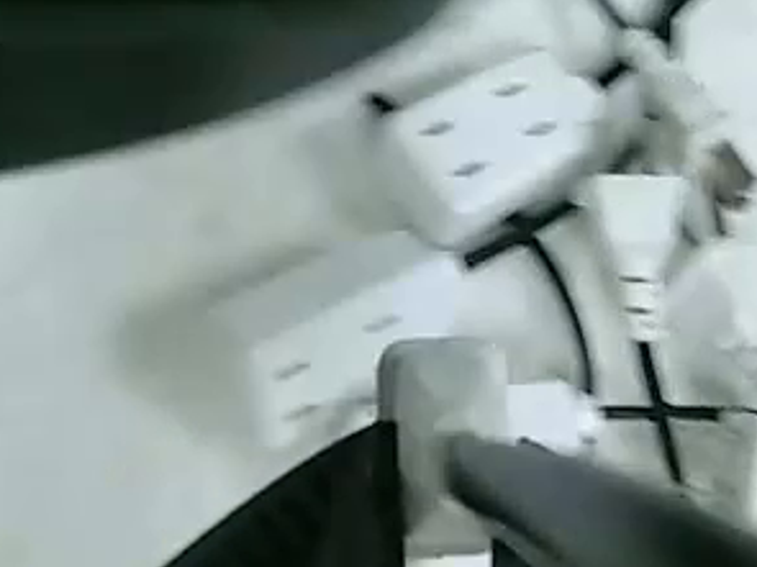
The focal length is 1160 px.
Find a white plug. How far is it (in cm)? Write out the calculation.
Pixel: (499, 142)
Endpoints: (463, 80), (525, 204)
Span in the image = sqrt((525 - 463)^2 + (204 - 80)^2) = 139 px
True span ≈ 3.2 cm
Depth = focal length * true span / span in the image = 1160 * 3.2 / 139 = 26.7 cm
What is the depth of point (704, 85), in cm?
31.3
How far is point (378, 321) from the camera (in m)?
0.246
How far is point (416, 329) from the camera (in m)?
0.253
